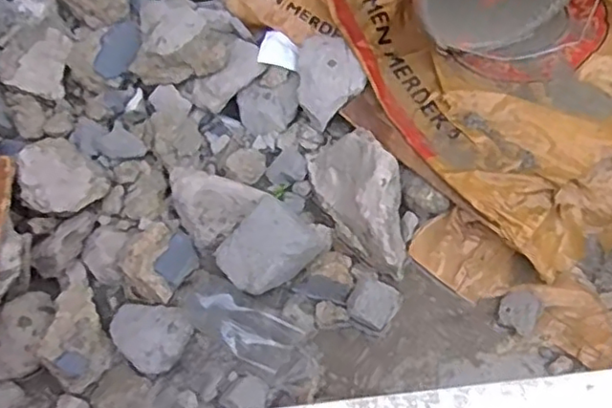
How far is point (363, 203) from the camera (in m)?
0.697
